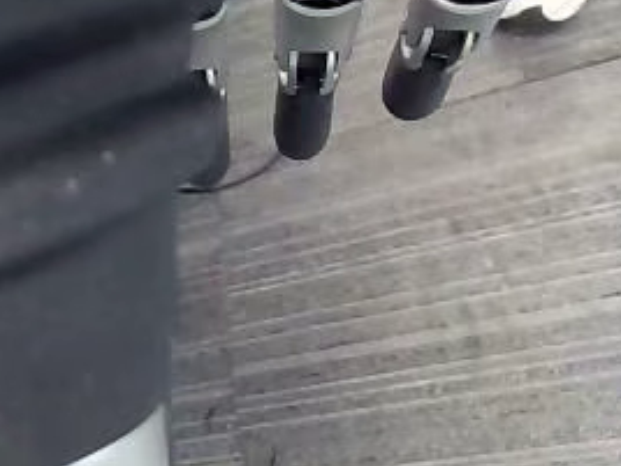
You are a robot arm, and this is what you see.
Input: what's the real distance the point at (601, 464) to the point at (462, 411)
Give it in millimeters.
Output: approx. 99 mm
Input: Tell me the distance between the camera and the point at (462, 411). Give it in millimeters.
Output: approx. 574 mm
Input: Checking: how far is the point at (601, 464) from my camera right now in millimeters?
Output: approx. 553 mm
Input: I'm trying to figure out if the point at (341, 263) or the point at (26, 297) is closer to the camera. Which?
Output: the point at (26, 297)
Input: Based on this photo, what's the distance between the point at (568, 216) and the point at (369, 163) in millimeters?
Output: approx. 163 mm
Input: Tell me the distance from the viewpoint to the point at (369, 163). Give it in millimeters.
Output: approx. 663 mm
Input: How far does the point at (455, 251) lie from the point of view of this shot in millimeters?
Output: approx. 623 mm
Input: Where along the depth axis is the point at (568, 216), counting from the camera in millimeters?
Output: approx. 621 mm
